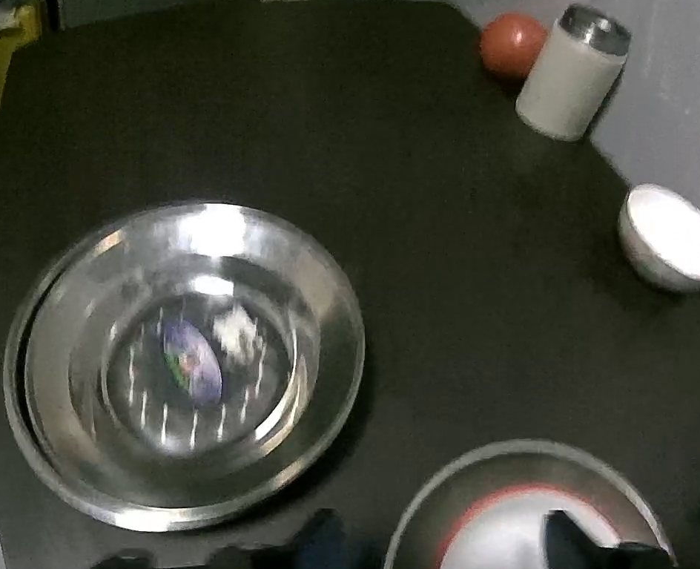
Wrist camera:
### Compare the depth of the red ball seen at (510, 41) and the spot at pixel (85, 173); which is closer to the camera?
the spot at pixel (85, 173)

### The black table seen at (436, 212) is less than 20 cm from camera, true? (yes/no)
no

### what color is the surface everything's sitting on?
It's a very dark, nearly black tabletop.

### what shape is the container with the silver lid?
It's a cylinder.

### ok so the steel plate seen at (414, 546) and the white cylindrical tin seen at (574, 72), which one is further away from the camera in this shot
the white cylindrical tin

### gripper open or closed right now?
It looks open, with the dark fingertips at the bottom edge spread well apart.

